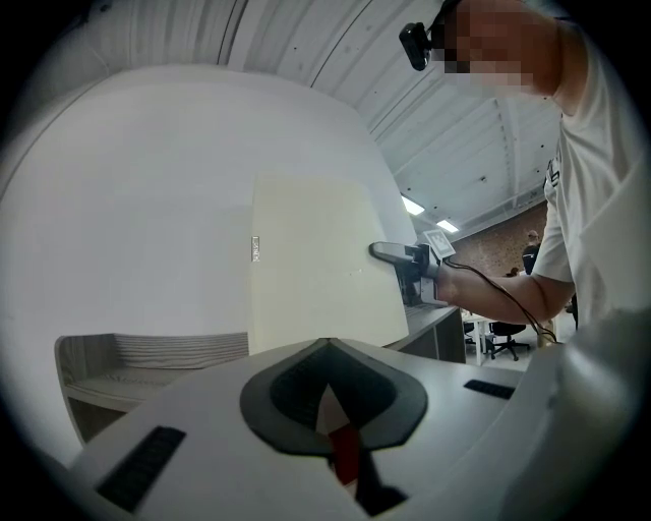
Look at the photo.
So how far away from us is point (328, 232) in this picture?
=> 223 mm.
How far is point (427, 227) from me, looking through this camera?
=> 3765 mm.
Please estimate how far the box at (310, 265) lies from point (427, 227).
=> 4656 mm.
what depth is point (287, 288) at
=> 175 mm.
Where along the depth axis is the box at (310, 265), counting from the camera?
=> 194 mm.
